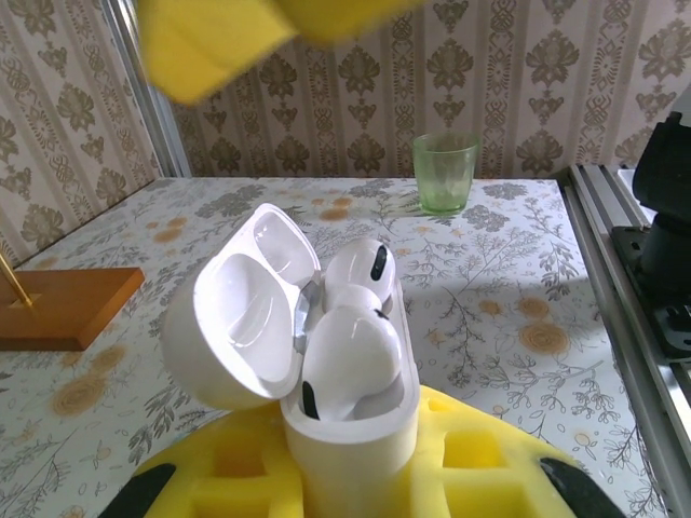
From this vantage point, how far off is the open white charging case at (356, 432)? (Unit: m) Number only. 0.056
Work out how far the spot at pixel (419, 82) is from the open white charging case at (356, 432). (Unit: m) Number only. 0.671
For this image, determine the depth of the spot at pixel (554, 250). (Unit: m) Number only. 0.466
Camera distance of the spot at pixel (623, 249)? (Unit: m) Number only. 0.436
